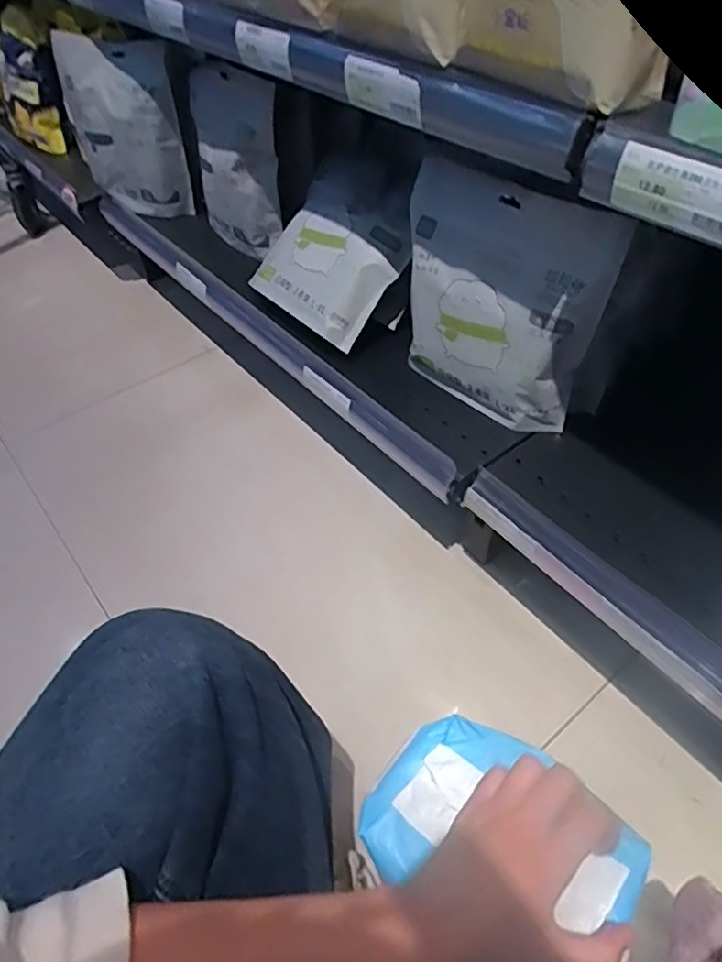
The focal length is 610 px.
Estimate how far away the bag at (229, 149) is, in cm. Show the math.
Edge pixels: (229, 66), (241, 253)
True size ≈ 25.8 cm
Size in the image = √((241 − 229)² + (253 − 66)²) = 187 px
Distance = focal length × true size / size in the image = 610 × 25.8 / 187 = 84.2 cm
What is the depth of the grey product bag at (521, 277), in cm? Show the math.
Edge pixels: (546, 195), (474, 409)
True size ≈ 22.5 cm
Size in the image = √((546 − 474)² + (409 − 195)²) = 226 px
Distance = focal length × true size / size in the image = 610 × 22.5 / 226 = 60.7 cm
